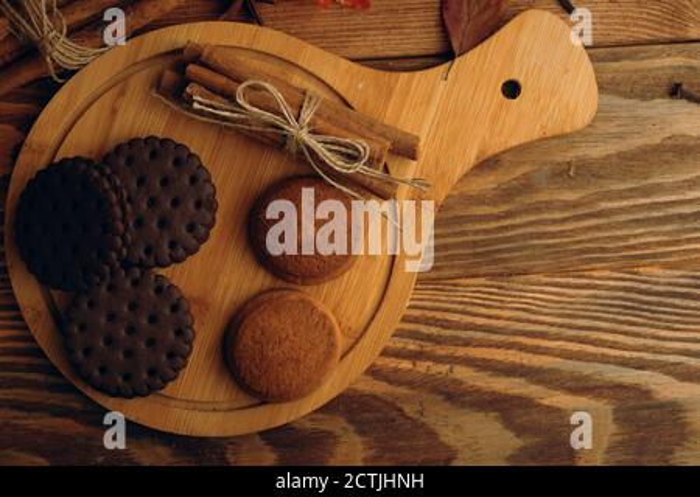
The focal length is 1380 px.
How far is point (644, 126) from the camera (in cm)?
64.1
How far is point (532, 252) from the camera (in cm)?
63.9
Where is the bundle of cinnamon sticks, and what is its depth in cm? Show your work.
Position in the image: (325, 118)
Opposite edges: (167, 72), (416, 159)
Span in the image = sqrt((416 - 167)^2 + (159 - 72)^2) = 264 px
Real span ≈ 11.5 cm
Distance = focal length * real span / span in the image = 1380 * 11.5 / 264 = 60.1 cm
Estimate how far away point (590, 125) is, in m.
0.638
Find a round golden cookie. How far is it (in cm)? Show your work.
Position in the image: (282, 345)
Opposite edges: (231, 370), (335, 319)
Span in the image = sqrt((335 - 231)^2 + (370 - 319)^2) = 116 px
Real span ≈ 5.1 cm
Distance = focal length * real span / span in the image = 1380 * 5.1 / 116 = 60.7 cm
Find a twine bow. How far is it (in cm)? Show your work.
Position in the image: (297, 132)
Opposite edges: (195, 95), (425, 188)
Span in the image = sqrt((425 - 195)^2 + (188 - 95)^2) = 248 px
Real span ≈ 10.7 cm
Distance = focal length * real span / span in the image = 1380 * 10.7 / 248 = 59.5 cm
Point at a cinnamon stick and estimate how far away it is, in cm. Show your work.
Position in the image: (276, 140)
Opposite edges: (161, 81), (394, 196)
Span in the image = sqrt((394 - 161)^2 + (196 - 81)^2) = 260 px
Real span ≈ 11.4 cm
Distance = focal length * real span / span in the image = 1380 * 11.4 / 260 = 60.5 cm
